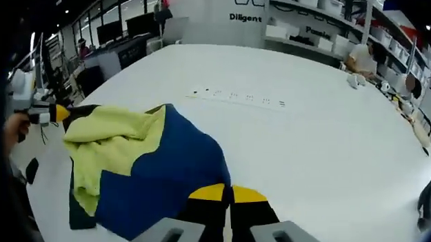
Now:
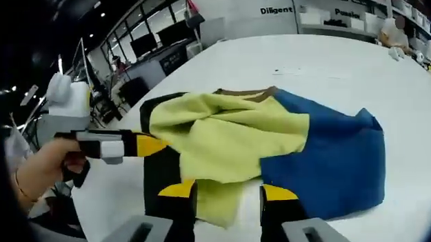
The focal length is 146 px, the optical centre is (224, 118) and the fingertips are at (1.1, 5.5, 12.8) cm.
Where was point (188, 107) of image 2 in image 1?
[86, 128]
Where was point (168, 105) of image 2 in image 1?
[77, 122]
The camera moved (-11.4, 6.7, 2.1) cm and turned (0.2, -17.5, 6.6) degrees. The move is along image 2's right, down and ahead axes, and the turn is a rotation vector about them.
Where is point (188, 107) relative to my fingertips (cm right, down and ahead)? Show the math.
Same point in image 1: (86, 128)
Lens distortion: too large to triangulate
Estimated depth: about 23.1 cm
Right of the camera: about -5.9 cm
Down from the camera: about -1.8 cm
Offset = (right, down, depth) - fingertips = (-5.9, -1.8, 23.1) - (1.1, 5.5, 12.8) = (-7.0, -7.3, 10.3) cm
Would closing now pinch that exact spot? no
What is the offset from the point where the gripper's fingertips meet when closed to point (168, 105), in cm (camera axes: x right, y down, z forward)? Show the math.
Same point in image 1: (77, 122)
Lens distortion: too large to triangulate
Estimated depth: about 24.3 cm
Right of the camera: about -9.9 cm
Down from the camera: about -2.3 cm
Offset = (right, down, depth) - fingertips = (-9.9, -2.3, 24.3) - (1.1, 5.5, 12.8) = (-11.0, -7.8, 11.5) cm
Would closing now pinch that exact spot? no
